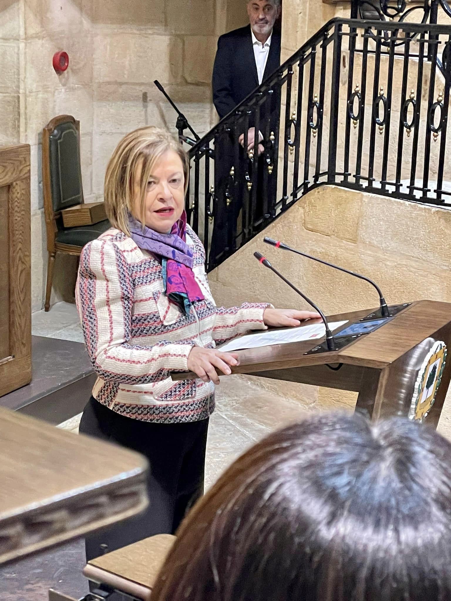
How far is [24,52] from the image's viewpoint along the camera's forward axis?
532 cm

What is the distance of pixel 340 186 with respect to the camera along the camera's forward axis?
13.5 ft

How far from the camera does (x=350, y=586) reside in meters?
0.46

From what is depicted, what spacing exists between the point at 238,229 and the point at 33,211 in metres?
1.62

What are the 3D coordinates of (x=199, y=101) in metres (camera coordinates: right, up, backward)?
(-0.20, 1.53, -6.52)

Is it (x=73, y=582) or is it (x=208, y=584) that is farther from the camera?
(x=73, y=582)

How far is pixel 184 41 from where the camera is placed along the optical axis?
20.8 ft

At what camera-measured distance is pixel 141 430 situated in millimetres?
2148

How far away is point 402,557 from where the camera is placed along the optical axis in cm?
46

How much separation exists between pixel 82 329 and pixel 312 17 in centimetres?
341

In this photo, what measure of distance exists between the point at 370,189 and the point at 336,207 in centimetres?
20

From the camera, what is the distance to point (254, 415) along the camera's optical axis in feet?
14.4

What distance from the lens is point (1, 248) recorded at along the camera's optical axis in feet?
12.2

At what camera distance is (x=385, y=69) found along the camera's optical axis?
4754mm

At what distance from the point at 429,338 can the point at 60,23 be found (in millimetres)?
4423

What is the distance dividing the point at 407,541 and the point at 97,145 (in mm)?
6028

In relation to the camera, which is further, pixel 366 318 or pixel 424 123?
pixel 424 123

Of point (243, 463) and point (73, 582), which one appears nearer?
point (243, 463)

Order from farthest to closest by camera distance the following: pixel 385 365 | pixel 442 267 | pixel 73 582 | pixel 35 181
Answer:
pixel 35 181 → pixel 442 267 → pixel 73 582 → pixel 385 365

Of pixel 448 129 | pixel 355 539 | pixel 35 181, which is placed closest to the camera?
pixel 355 539

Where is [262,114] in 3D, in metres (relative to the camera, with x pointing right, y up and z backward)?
(0.21, 1.07, -4.91)

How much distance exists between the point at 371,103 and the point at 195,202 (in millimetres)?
1132

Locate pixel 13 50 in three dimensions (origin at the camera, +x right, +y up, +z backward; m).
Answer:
(-1.31, 1.55, -5.27)
